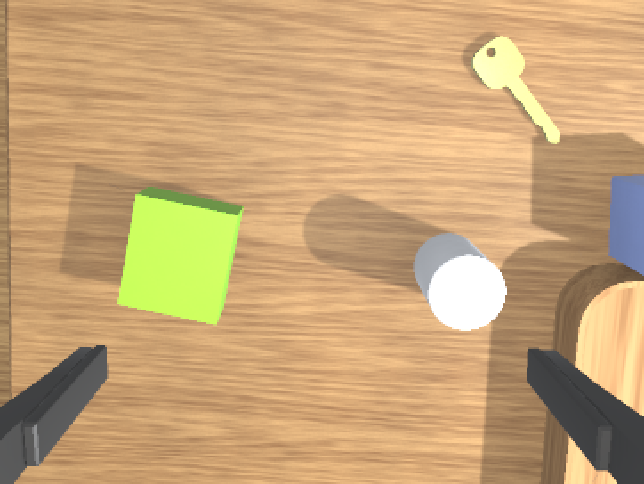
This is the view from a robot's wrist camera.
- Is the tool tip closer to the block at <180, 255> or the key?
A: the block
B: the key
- A
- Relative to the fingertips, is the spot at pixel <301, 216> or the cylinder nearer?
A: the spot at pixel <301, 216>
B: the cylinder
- B
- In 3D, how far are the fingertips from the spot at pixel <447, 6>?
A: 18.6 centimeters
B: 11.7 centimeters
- A
